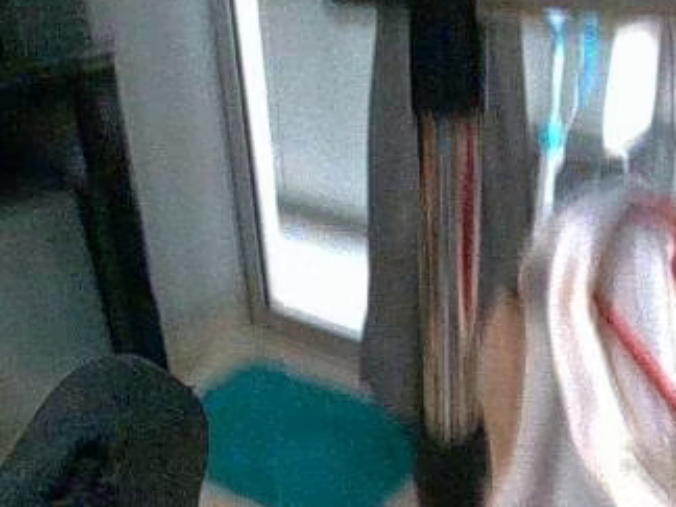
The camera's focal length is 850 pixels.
How much farther the spot at 439,119 is than the spot at 111,441 from the camera: 0.188m.
From the viewpoint of this photo, the spot at 541,299 is 0.299m away.
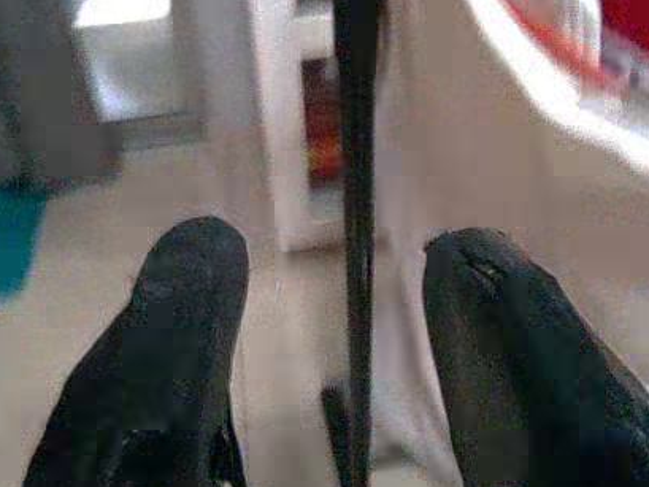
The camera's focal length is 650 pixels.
From the viewpoint of this photo, the spot at 194,389 is 0.063m away.
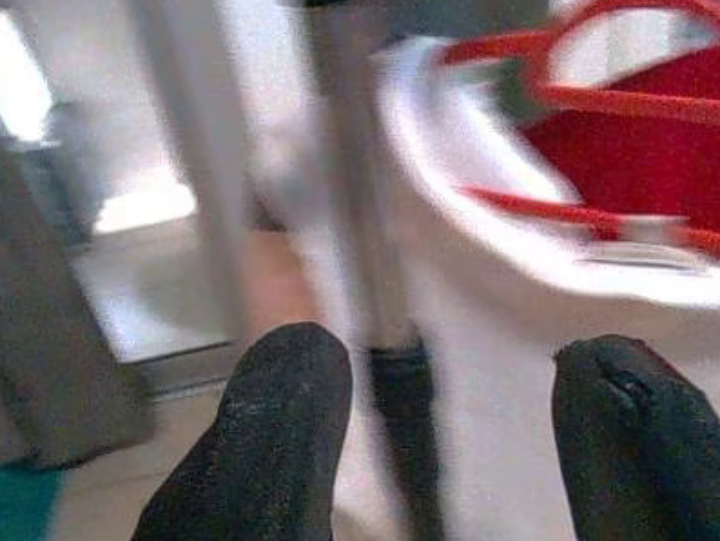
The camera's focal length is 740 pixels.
From the viewpoint of this photo, the spot at 661,503 is 0.065m away.
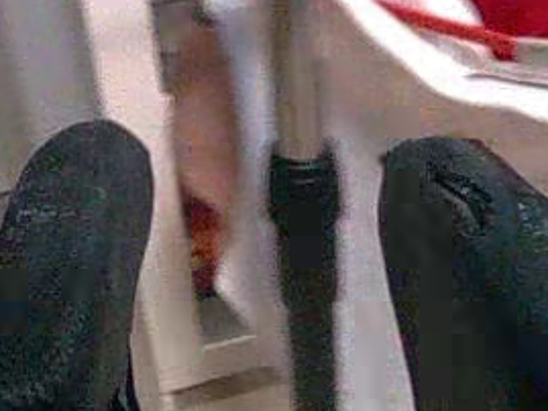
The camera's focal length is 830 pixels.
From the viewpoint of this photo, the spot at 39,399 is 0.062m away.
